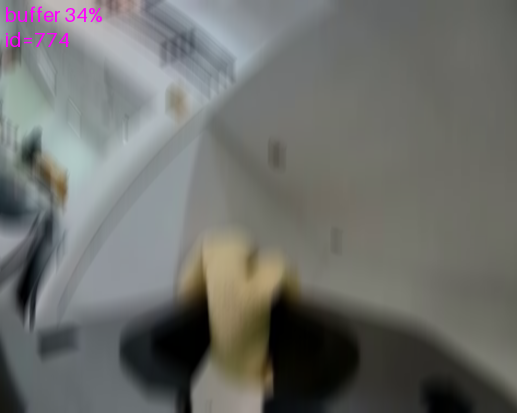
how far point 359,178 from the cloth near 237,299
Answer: 0.098 m.
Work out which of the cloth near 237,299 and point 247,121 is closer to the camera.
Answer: The cloth near 237,299.
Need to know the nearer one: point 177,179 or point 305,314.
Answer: Point 305,314.
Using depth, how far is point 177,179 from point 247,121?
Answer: 0.062 m.
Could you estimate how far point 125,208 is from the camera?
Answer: 0.085 m.
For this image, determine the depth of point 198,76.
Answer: 1.759 m.
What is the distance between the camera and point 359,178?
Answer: 0.096 m.
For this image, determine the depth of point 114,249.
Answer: 0.079 m.
